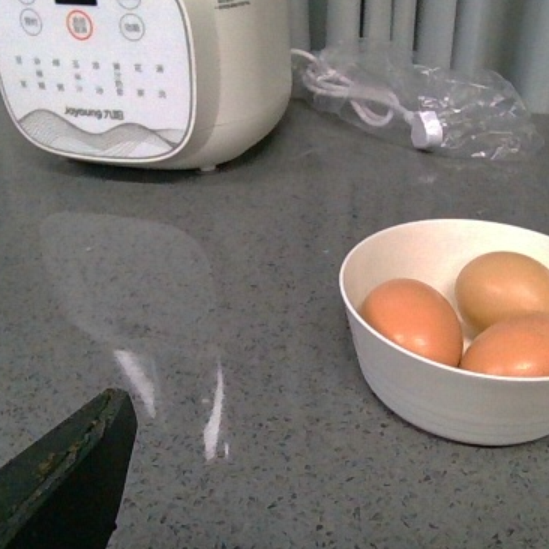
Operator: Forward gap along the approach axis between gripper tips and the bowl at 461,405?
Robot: It's 0.082 metres.
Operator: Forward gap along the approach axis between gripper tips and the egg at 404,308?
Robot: It's 0.123 metres.
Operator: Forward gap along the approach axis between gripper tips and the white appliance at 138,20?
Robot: It's 0.326 metres.
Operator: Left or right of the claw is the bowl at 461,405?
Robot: Right, judging by the image.
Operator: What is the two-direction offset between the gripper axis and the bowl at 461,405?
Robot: It's 0.042 metres right and 0.074 metres down in the gripper's frame.
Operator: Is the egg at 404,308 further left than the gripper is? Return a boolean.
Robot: false
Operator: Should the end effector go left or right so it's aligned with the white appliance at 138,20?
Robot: The answer is left.
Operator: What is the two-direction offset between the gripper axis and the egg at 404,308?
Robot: In the end effector's frame, pointing the fingers straight at the egg at 404,308 calls for a shift of 0.026 metres right and 0.061 metres down.
